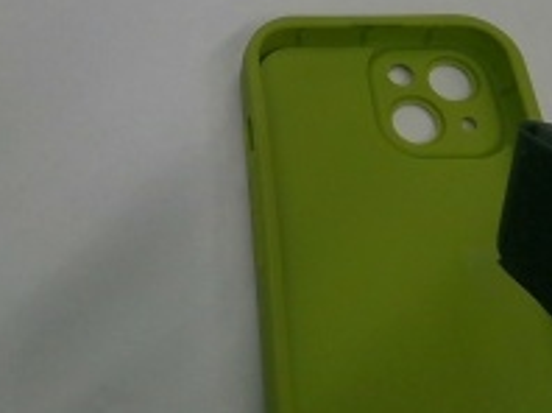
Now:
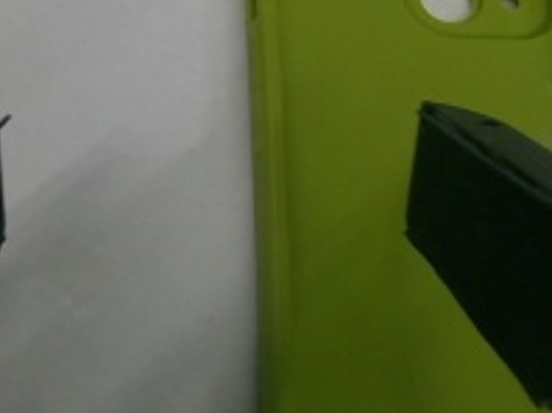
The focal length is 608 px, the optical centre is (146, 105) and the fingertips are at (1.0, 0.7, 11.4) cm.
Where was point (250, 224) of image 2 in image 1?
[254, 330]
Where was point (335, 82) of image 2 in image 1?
[324, 201]
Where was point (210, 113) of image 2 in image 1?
[218, 232]
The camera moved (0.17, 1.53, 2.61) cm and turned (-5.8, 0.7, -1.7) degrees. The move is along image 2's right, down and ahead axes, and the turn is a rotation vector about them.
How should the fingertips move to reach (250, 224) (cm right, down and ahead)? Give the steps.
Match in image 1: (254, 330)
Lens distortion: small
Without the rotation = (254, 330) rotated by (5.8, -0.7, 1.7) degrees = (237, 265)
Parallax in y = 265 - 224 = 41 px
Pixels from centre = 265 - 105 = 160 px
Depth = (focal length * move down - pixels from centre * move ahead) / parallax = (608 * 1.53 - 160 * 2.61) / 41 = (930.24 - 417.6) / 41 = 512.64 / 41 = 12.5 cm
Right of the camera = (x - centre x) * depth / focal length = (250 - 146) * 12.5 / 608 = 2.1 cm
Down from the camera = (y - centre y) * depth / focal length = (224 - 105) * 12.5 / 608 = 2.4 cm
From the fingertips = (right, down, depth) - fingertips = (2.1, 2.4, 12.5) - (1.0, 0.7, 11.4) = (1.1, 1.7, 1.1) cm
Would the fingertips close on that exact spot? no
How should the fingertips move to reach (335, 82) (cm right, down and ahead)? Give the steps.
Match in image 1: (324, 201)
Lens distortion: small
Without the rotation = (324, 201) rotated by (5.8, -0.7, 1.7) degrees = (312, 144)
Parallax in y = 144 - 82 = 62 px
Pixels from centre = 144 - 105 = 39 px
Depth = (focal length * move down - pixels from centre * move ahead) / parallax = (608 * 1.53 - 39 * 2.61) / 62 = (930.24 - 101.79) / 62 = 828.45 / 62 = 13.4 cm
Right of the camera = (x - centre x) * depth / focal length = (335 - 146) * 13.4 / 608 = 4.2 cm
Down from the camera = (y - centre y) * depth / focal length = (82 - 105) * 13.4 / 608 = -0.5 cm
From the fingertips = (right, down, depth) - fingertips = (4.2, -0.5, 13.4) - (1.0, 0.7, 11.4) = (3.2, -1.2, 2.0) cm
Would the fingertips close on that exact spot? no
